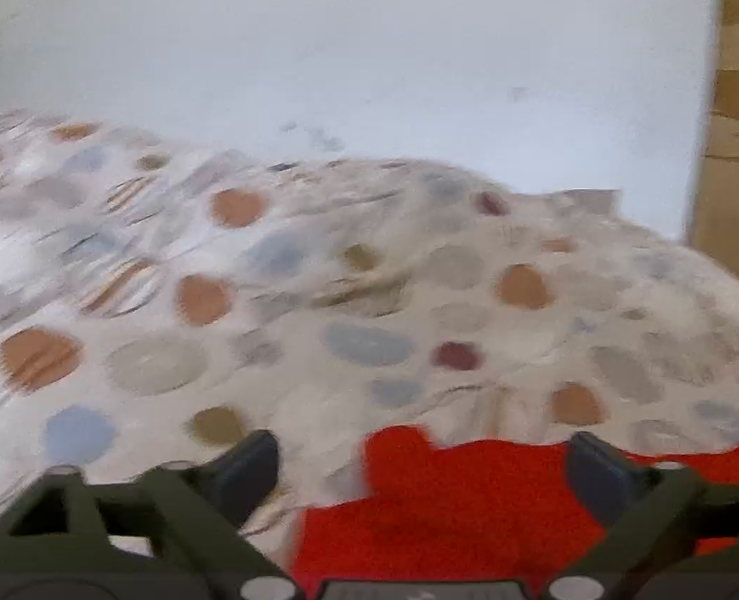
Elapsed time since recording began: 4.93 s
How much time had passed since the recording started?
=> 4.93 seconds had passed since the recording began.
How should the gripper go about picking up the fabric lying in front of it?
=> Pinch a loose fold or edge gently and lift slowly, so the cloth underneath isn't grabbed too.
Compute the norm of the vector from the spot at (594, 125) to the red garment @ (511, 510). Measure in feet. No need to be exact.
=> 5
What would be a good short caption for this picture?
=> Gripper over red fabric on spotted cloth
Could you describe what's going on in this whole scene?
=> A rumpled, pale cloth printed with rounded spots in orange, blue, grey, olive and dark red fills most of the view, with a bright red piece of fabric lying on it in front. Two dark gripper fingers reach in from the bottom corners. Behind the cloth is a plain whitish surface, with a strip of brown at the right edge.
